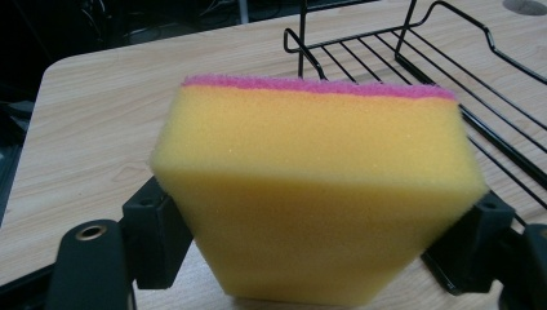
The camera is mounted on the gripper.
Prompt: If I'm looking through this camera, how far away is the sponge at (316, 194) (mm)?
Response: 52mm.

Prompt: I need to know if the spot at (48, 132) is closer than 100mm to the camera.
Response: Nope.

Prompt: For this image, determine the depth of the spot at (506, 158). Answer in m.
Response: 0.202m.

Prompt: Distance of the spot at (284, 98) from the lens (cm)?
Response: 5.8cm.

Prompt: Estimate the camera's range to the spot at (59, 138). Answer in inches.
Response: 8.6in.

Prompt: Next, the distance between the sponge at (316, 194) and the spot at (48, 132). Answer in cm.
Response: 25.7cm.

